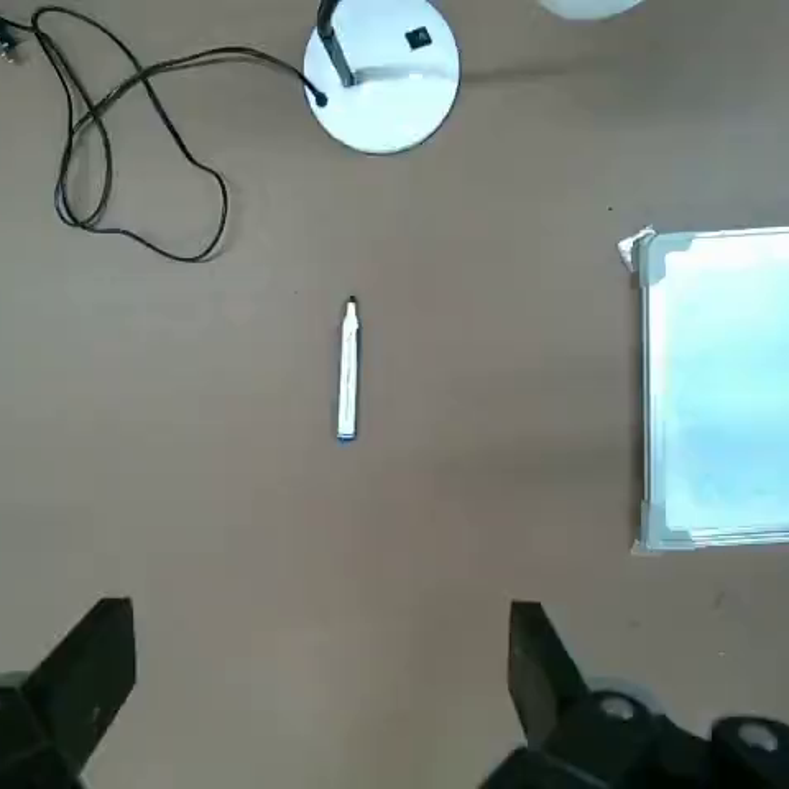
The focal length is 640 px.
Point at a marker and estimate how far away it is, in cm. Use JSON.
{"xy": [347, 370], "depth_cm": 60.3}
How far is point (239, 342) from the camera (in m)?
0.61
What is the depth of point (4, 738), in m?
0.09
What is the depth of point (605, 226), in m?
0.58
